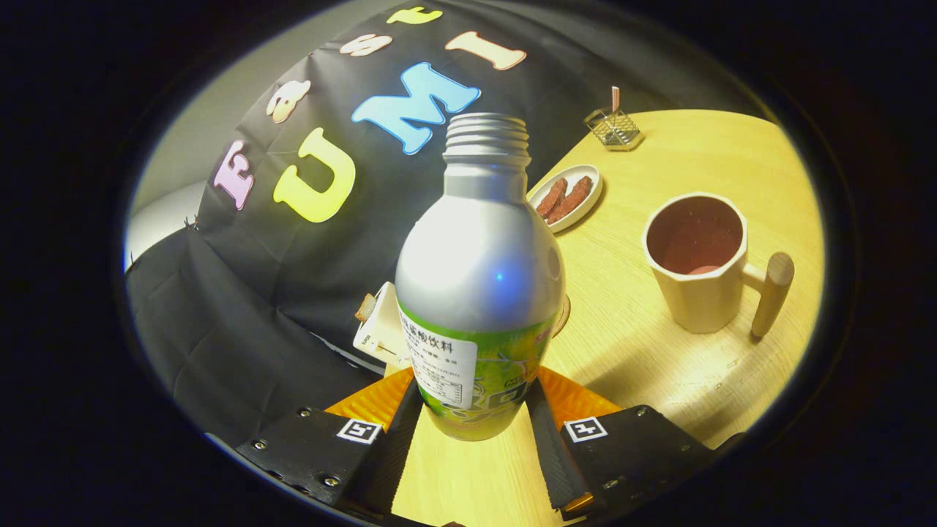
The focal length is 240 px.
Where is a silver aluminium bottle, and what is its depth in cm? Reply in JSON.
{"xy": [479, 271], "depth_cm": 6.8}
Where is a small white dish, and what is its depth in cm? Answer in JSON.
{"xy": [578, 208], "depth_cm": 39.5}
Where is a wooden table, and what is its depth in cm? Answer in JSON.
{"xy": [644, 351], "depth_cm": 18.7}
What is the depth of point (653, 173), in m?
0.314
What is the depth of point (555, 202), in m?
0.486
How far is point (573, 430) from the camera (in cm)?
6.5
